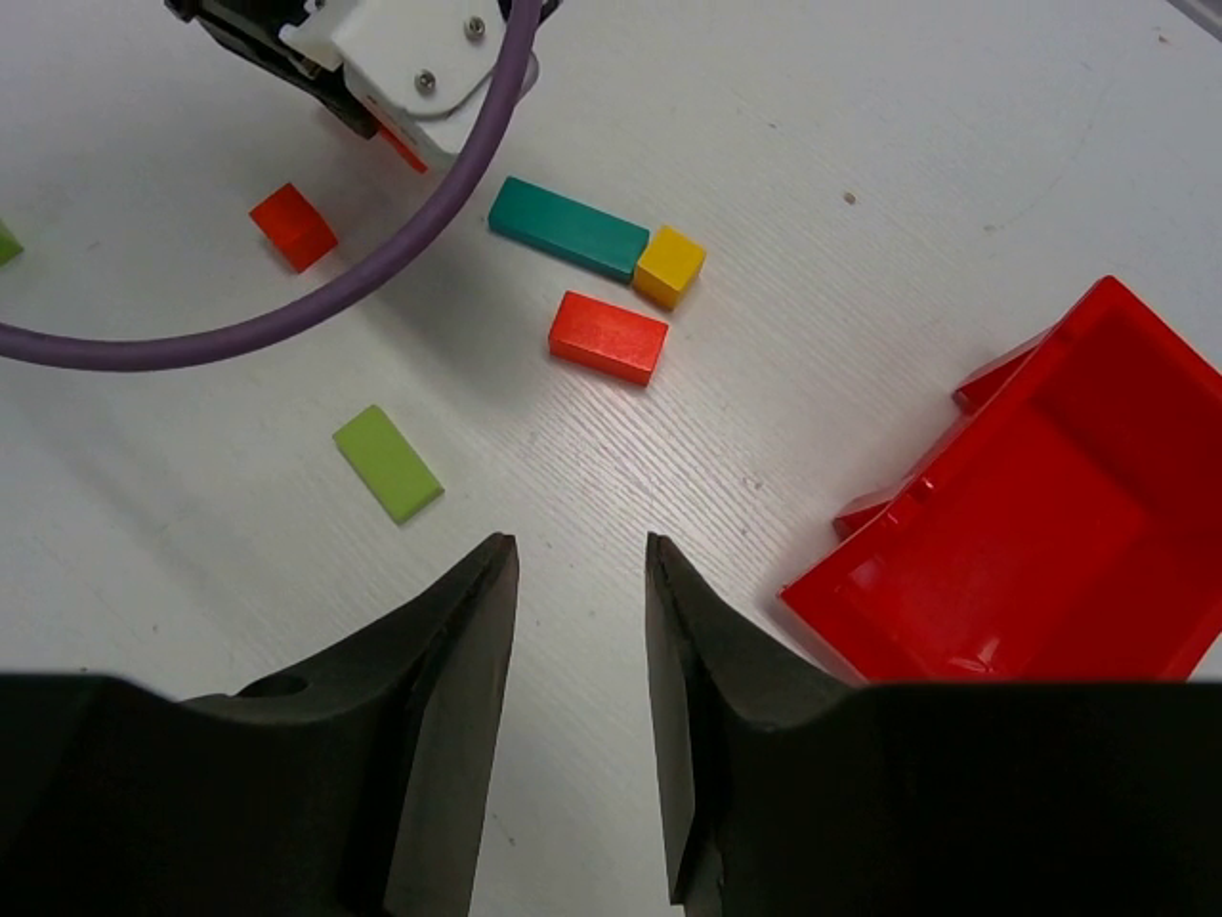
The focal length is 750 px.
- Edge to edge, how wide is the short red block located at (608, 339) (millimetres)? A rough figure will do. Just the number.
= 29
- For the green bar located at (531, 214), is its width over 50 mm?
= No.
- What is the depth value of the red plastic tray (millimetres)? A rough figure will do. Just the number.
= 351
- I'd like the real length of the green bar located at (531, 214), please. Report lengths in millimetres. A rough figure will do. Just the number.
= 74
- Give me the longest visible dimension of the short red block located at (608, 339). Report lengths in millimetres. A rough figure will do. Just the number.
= 50
